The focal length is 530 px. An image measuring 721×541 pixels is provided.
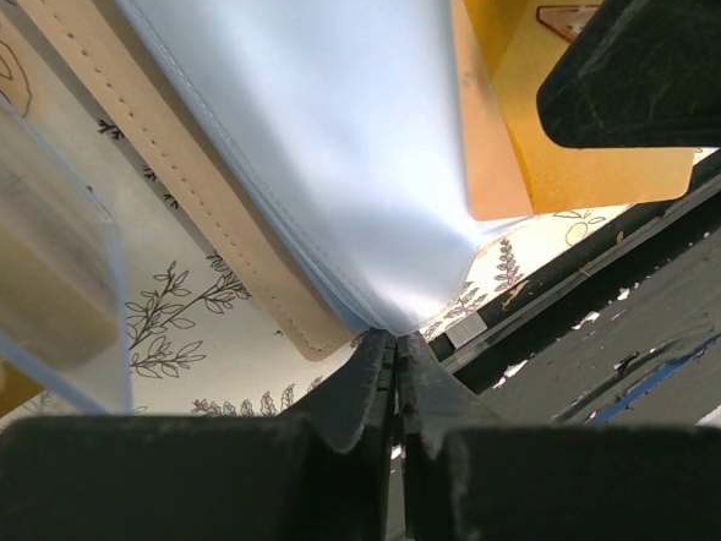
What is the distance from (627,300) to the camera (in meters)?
0.188

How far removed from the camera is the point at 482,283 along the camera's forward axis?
0.515 feet

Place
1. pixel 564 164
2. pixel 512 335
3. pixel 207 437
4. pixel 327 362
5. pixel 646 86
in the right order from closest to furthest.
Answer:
pixel 207 437, pixel 646 86, pixel 564 164, pixel 327 362, pixel 512 335

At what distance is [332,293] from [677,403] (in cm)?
19.4

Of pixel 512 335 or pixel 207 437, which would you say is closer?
pixel 207 437

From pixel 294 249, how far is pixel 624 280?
12.9 cm

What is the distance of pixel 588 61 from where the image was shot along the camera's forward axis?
3.29 inches

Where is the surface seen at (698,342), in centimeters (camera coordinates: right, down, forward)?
(14.7, 3.1, 21.8)

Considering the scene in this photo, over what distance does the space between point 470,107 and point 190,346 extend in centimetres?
8.7

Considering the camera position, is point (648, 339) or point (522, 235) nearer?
point (522, 235)

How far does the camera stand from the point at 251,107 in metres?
0.103

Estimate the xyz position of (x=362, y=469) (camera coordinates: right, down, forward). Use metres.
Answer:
(0.000, 0.024, 0.063)

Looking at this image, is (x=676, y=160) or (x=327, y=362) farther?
(x=327, y=362)

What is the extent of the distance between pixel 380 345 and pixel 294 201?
38mm

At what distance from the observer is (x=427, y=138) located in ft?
0.386

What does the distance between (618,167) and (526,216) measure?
2.5 cm

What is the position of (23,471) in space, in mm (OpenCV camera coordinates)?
(-20, 12, 34)

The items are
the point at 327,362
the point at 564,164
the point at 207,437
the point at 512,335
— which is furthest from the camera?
the point at 512,335

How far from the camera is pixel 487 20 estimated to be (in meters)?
0.107

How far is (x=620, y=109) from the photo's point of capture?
0.282 ft

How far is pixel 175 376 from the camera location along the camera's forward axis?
13.3 centimetres

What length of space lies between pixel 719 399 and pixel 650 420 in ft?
0.166

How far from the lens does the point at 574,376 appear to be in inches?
7.79
